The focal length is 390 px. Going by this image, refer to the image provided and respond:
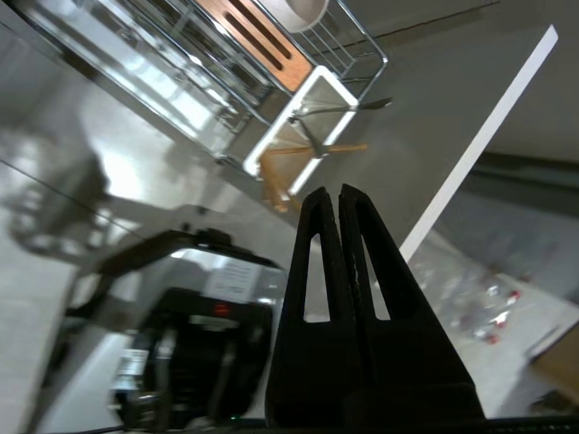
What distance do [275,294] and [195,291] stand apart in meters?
0.182

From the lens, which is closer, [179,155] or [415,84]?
[415,84]

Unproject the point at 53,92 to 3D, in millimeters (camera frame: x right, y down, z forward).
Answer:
(-520, -275, 892)

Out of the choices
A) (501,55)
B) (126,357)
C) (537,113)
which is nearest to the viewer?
(501,55)

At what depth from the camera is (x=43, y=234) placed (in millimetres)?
943

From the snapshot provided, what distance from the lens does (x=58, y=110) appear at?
0.901 m

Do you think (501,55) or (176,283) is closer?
(501,55)

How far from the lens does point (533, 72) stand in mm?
358

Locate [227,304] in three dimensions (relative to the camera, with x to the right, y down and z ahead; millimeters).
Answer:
(-138, 193, 873)

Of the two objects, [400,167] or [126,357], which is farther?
[126,357]

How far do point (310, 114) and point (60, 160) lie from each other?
67.9 cm

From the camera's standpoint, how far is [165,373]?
0.879m

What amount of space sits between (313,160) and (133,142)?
636 mm

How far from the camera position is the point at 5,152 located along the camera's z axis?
0.881 m

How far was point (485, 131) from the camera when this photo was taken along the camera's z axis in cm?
34.8

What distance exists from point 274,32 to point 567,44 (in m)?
0.351

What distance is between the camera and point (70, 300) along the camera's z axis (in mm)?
997

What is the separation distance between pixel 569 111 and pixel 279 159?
17.13 inches

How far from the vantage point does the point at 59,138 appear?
911 millimetres

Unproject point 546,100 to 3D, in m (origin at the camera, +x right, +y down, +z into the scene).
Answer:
(0.383, -0.174, 0.569)

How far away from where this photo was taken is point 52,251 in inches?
37.74

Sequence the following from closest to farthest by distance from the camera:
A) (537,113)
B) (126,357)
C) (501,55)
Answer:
(501,55) → (537,113) → (126,357)

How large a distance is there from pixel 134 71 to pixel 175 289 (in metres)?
0.429
